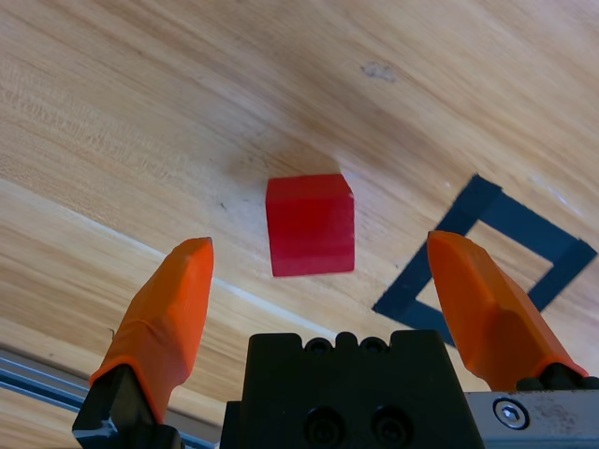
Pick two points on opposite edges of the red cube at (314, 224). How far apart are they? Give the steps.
Physical size ≈ 3.9 cm
Endpoints: (268, 228), (354, 222)
Size in the image = √((354 − 268)² + (228 − 222)²) = 86 px
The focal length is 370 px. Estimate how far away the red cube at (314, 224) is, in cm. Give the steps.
Depth = focal length × physical size / size in the image = 370 × 3.9 / 86 = 16.8 cm
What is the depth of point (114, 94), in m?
0.182
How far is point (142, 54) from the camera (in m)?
0.176
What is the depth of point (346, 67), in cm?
18.1
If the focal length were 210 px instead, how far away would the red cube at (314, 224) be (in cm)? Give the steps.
Depth = focal length × physical size / size in the image = 210 × 3.9 / 86 = 9.5 cm
